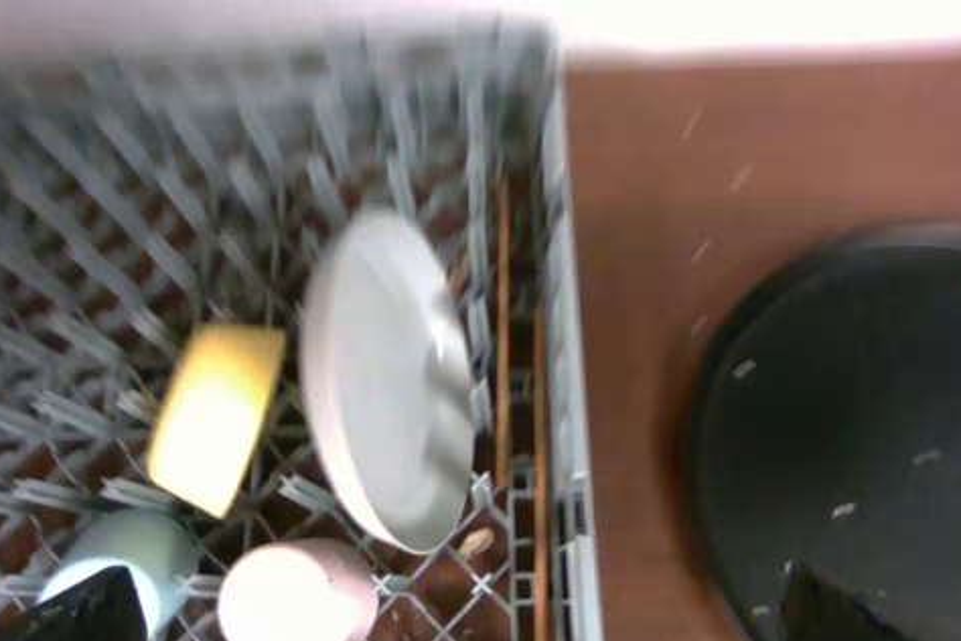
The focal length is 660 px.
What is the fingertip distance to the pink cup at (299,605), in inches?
That's about 10.4 in.
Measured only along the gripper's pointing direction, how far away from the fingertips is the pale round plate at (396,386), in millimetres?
270 mm ahead.
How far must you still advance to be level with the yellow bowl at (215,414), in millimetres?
I'd say 249 mm.
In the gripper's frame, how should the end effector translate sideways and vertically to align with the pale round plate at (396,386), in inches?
The gripper should go 1.6 in left and 4.3 in down.
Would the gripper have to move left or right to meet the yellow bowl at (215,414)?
It's left for the yellow bowl at (215,414).
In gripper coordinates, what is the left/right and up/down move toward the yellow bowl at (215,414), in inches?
Aligning the claw with the yellow bowl at (215,414) in the gripper's own frame takes 5.6 in left and 4.5 in down.
